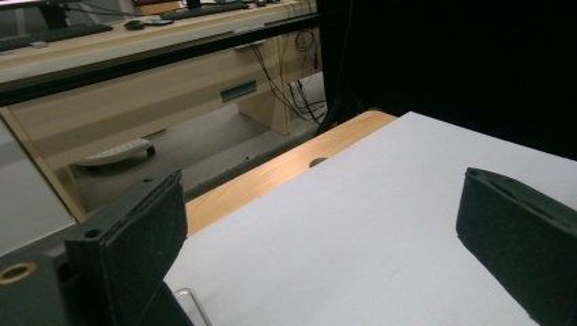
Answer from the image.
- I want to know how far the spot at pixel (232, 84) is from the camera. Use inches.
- The depth is 59.8 in.
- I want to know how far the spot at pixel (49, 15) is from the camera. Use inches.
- The depth is 53.1 in.
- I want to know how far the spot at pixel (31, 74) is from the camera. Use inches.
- The depth is 38.4 in.
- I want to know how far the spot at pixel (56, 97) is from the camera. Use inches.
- The depth is 42.8 in.
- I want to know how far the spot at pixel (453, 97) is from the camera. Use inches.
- The depth is 45.3 in.
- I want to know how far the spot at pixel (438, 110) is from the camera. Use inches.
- The depth is 48.5 in.
